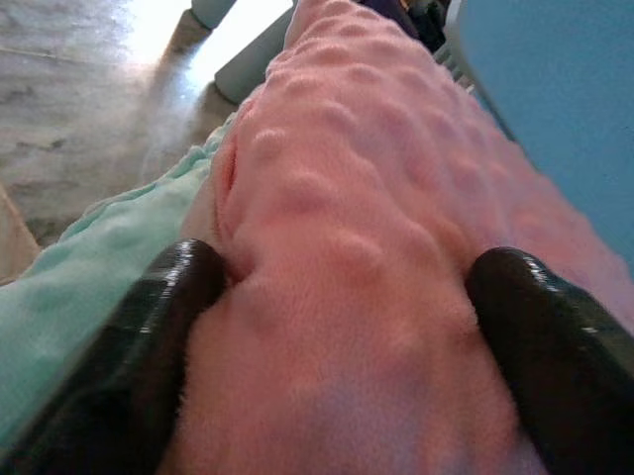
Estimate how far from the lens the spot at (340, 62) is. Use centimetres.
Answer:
about 13.2 cm
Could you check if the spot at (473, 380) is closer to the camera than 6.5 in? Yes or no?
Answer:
yes
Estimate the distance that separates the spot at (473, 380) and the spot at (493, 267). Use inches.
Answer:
about 1.0 in
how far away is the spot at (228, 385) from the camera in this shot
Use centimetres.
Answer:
about 6.5 cm
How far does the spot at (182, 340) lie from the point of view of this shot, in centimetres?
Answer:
about 7.2 cm
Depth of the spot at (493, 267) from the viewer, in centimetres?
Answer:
about 8.5 cm
